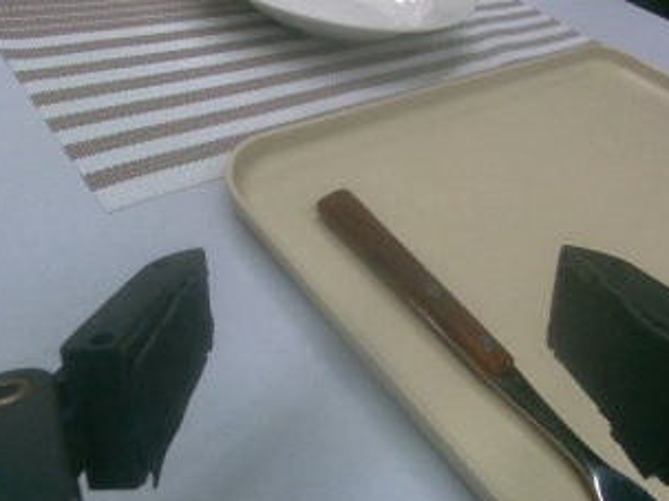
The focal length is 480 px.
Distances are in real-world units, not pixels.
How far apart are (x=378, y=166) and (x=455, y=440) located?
5.59 inches

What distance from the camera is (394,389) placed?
6.17 inches

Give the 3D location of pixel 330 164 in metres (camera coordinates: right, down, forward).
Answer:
(-0.002, -0.043, 0.238)

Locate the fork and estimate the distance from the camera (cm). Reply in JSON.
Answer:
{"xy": [440, 314], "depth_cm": 17.7}

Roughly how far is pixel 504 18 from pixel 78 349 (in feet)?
1.567

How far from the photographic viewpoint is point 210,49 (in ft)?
0.969

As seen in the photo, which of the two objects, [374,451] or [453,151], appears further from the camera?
[453,151]

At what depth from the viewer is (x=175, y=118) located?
0.800ft

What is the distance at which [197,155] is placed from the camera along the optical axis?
0.228 meters

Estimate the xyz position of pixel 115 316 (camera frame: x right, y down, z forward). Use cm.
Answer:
(-3.2, 1.0, 7.0)

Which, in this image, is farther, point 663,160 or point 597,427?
point 663,160

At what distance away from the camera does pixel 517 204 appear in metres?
0.246

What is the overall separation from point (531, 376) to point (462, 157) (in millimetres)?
131

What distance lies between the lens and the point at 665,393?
68 mm

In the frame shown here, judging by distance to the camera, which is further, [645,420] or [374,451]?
[374,451]

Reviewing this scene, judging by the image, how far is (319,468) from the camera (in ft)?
0.471

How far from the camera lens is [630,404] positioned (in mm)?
75

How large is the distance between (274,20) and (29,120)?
184 mm
